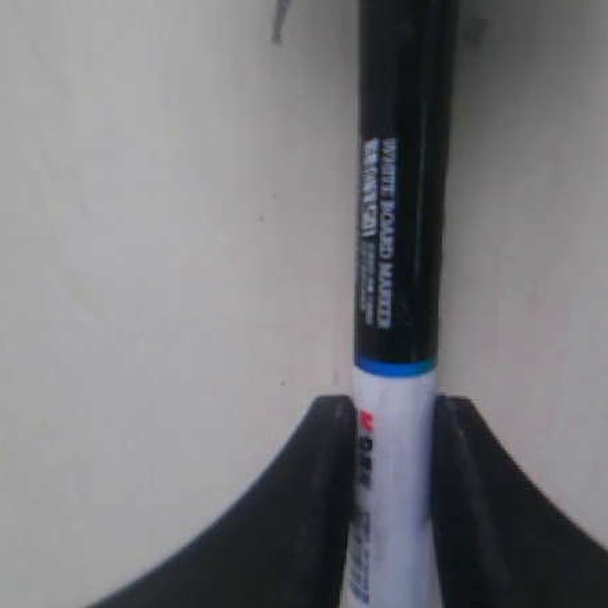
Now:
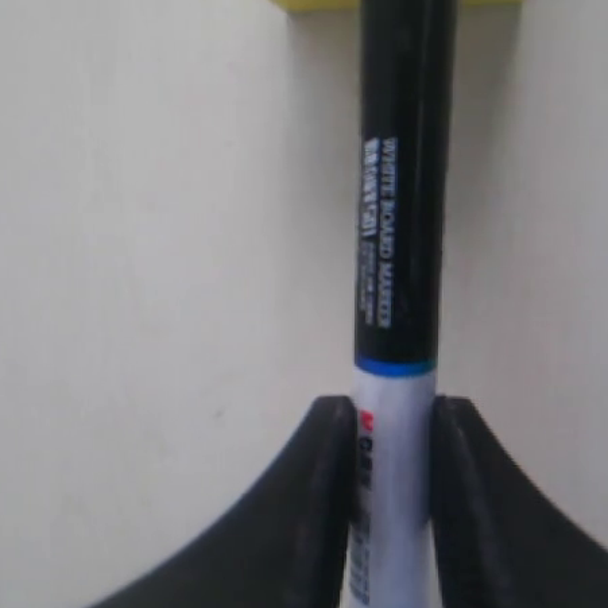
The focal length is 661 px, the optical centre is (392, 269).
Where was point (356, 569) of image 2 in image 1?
moved
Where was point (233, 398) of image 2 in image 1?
out of view
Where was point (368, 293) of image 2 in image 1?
moved
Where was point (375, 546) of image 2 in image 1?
moved
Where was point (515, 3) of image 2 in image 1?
out of view
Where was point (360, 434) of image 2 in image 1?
moved
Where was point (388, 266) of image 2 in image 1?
moved
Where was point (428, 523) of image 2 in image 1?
moved
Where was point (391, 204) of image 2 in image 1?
moved
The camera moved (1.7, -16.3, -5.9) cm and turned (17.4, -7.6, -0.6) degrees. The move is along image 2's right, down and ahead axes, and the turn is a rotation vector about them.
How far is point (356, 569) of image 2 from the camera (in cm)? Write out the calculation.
Match in image 1: it moved, so can't triangulate
Depth by eye ≈ 10.9 cm
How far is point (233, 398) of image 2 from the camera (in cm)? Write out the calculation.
Match in image 1: out of view, so can't triangulate
Depth by eye ≈ 17.9 cm
